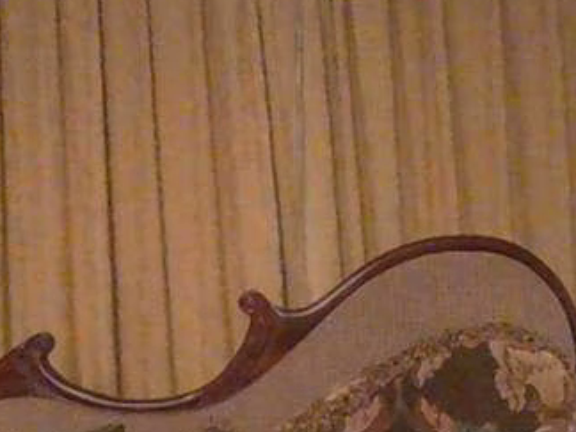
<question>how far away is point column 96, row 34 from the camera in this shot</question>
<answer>around 7.7ft</answer>
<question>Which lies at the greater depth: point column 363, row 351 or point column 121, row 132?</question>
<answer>point column 121, row 132</answer>
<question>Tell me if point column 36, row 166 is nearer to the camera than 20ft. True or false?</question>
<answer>true</answer>
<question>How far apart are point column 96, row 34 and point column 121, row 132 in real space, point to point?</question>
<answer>around 1.1ft</answer>
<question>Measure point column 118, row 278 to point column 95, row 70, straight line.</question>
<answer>around 2.3ft</answer>
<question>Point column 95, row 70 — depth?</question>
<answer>around 7.6ft</answer>
